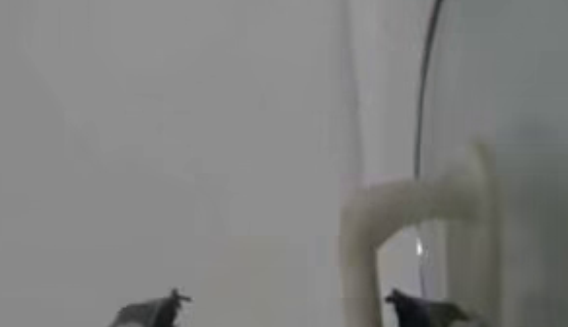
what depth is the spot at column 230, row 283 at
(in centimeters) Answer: 51.4
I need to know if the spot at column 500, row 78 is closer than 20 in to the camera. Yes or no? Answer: yes
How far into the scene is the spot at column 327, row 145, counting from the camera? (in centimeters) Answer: 51.2
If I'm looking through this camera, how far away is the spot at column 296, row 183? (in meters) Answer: 0.512
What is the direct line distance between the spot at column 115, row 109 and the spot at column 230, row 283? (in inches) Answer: 6.5
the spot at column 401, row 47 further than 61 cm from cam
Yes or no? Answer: no
